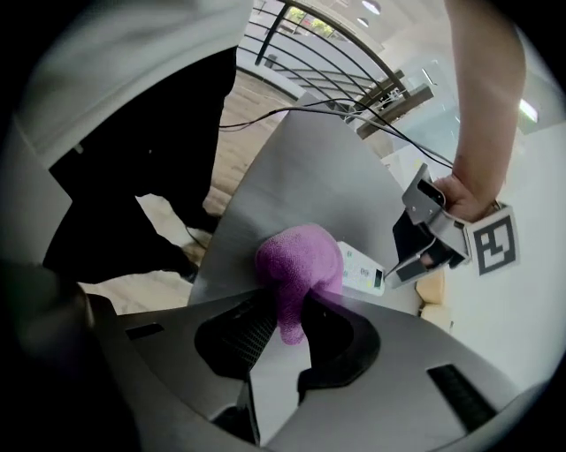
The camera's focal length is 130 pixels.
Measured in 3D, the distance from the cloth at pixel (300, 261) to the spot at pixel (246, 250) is 69 millimeters.
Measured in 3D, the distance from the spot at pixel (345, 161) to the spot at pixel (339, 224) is 160 millimeters.
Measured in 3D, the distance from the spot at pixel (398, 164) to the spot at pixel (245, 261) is 706 millimeters.
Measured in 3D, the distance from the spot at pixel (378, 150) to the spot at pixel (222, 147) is 1258 millimeters.
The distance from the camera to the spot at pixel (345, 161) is 274 millimeters.
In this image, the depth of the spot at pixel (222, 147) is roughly 1091 millimeters.
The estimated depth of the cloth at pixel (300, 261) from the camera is 88 millimeters.
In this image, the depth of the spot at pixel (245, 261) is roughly 128 millimeters.
